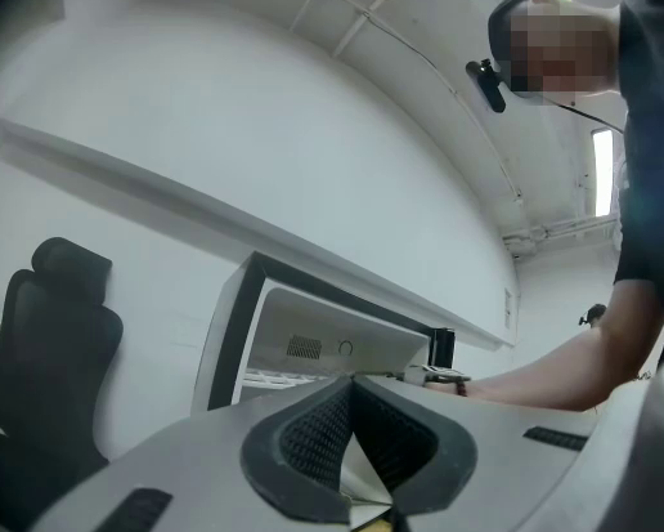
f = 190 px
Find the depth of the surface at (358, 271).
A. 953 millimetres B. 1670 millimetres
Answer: A
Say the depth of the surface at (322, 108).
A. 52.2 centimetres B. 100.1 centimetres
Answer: B
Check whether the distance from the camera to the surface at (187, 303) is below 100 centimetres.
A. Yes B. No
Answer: A
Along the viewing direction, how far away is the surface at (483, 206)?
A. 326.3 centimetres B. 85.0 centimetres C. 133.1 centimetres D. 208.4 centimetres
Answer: D
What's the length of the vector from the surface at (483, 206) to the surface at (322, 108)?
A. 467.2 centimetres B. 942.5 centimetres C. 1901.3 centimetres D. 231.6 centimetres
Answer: D
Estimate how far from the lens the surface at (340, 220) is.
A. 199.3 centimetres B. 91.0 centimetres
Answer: B
